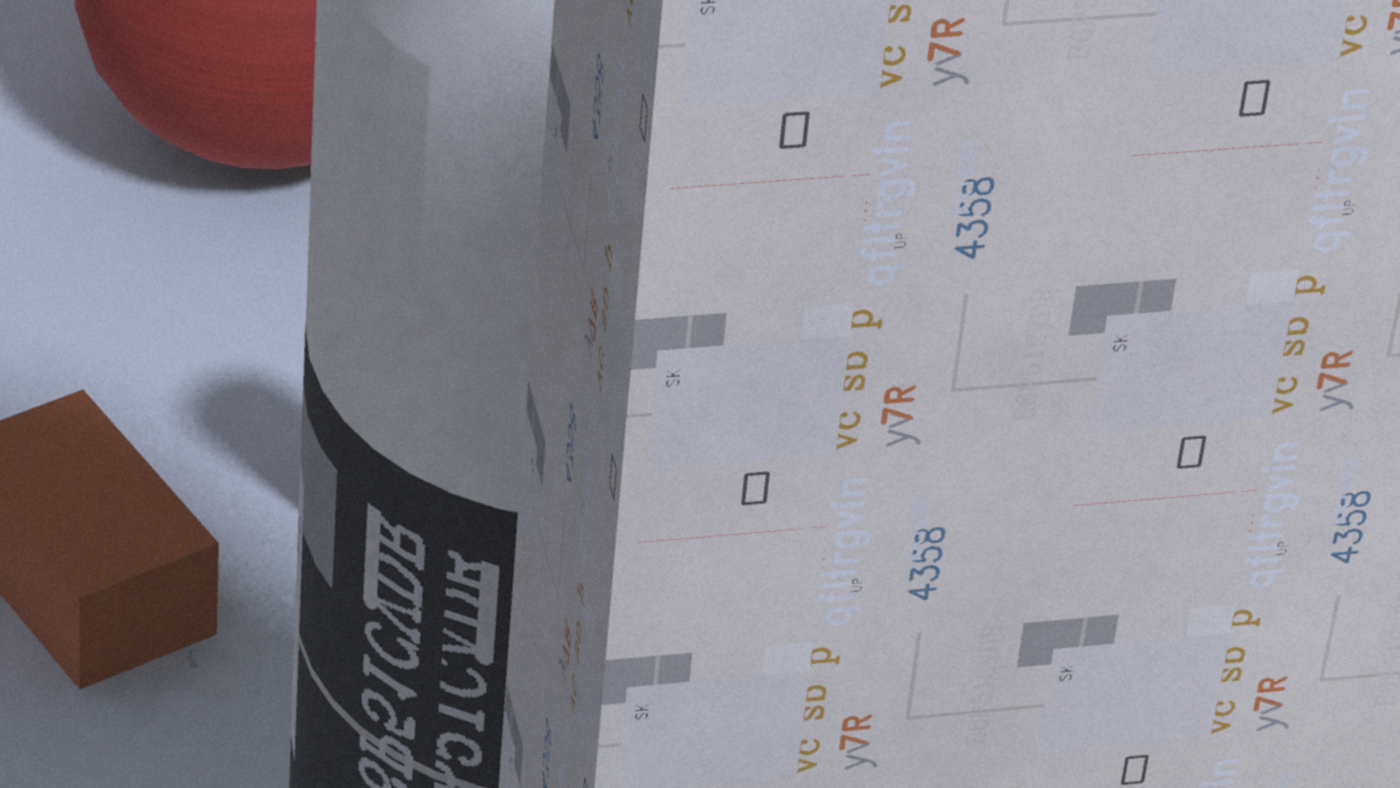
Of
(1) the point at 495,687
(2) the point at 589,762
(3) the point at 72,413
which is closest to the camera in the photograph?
(2) the point at 589,762

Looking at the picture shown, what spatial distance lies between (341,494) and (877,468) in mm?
175

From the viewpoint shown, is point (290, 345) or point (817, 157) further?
point (290, 345)

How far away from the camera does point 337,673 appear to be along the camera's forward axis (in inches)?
33.74

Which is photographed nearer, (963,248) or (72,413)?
(963,248)

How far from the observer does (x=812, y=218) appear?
64.7 cm

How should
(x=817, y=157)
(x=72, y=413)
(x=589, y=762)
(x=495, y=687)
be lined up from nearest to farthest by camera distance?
(x=817, y=157)
(x=589, y=762)
(x=495, y=687)
(x=72, y=413)

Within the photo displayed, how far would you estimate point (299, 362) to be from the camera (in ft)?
3.513

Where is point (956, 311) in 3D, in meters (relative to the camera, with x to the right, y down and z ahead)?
(0.031, -0.010, 0.662)

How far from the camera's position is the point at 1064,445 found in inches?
26.79

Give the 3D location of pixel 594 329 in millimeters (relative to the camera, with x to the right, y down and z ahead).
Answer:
(-13, -8, 679)

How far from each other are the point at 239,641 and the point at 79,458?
0.046 metres

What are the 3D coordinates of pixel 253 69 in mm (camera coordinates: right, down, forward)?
(-89, -65, 1072)

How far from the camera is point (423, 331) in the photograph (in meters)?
0.796

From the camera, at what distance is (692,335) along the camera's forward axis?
65.5 centimetres

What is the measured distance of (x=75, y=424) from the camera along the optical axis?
101.7 centimetres

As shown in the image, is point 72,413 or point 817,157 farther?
point 72,413

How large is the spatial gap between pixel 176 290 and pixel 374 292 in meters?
0.290

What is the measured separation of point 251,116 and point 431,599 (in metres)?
0.269

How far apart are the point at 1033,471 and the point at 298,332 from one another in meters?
0.414

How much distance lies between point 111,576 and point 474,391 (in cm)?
20.4

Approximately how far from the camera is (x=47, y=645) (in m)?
1.002

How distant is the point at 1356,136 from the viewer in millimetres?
656
